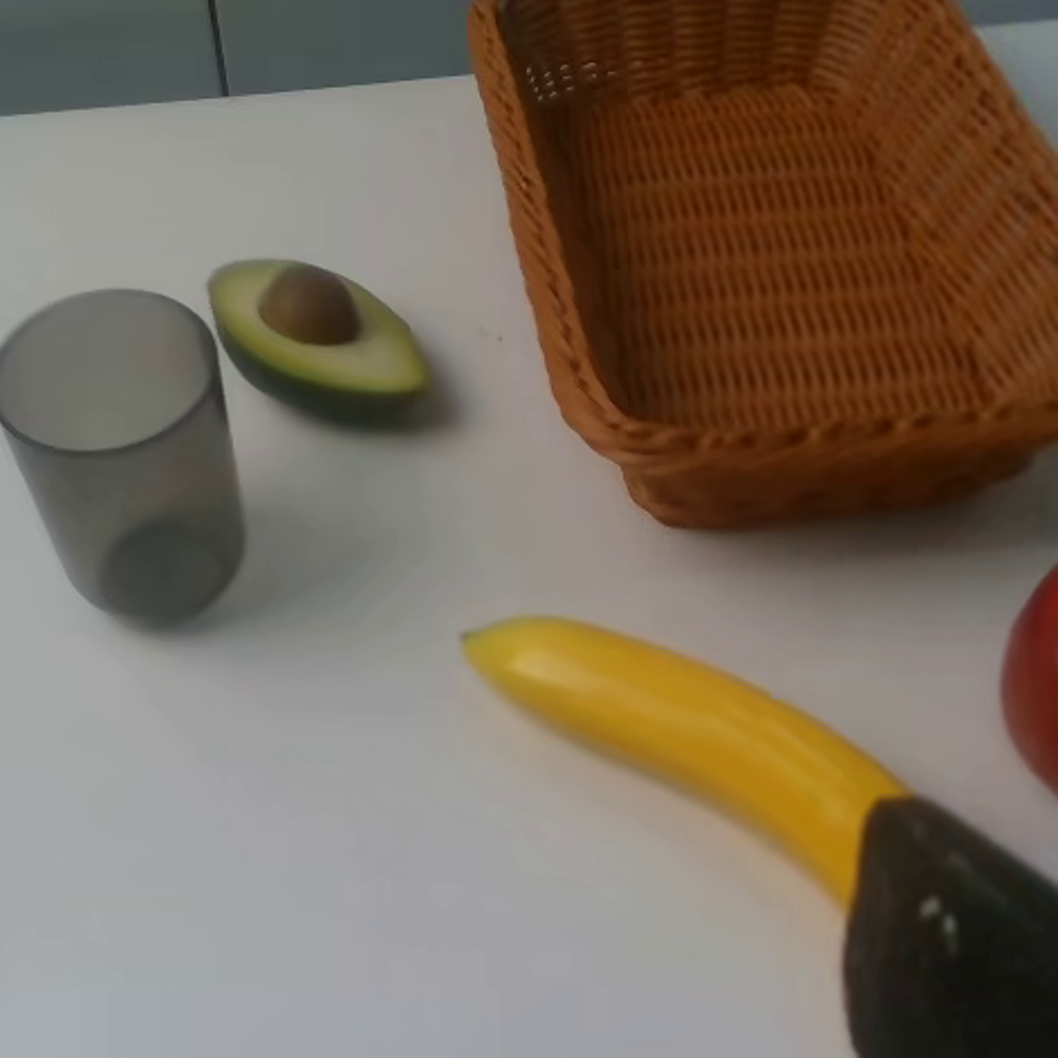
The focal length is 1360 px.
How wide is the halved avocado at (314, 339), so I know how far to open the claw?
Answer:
I'd say 5.1 centimeters.
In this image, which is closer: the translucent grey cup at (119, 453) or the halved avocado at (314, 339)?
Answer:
The translucent grey cup, it seems.
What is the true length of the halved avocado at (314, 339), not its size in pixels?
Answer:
I make the halved avocado at (314, 339) about 8.9 centimeters.
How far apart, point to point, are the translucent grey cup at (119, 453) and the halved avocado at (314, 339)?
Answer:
approx 13.3 centimeters
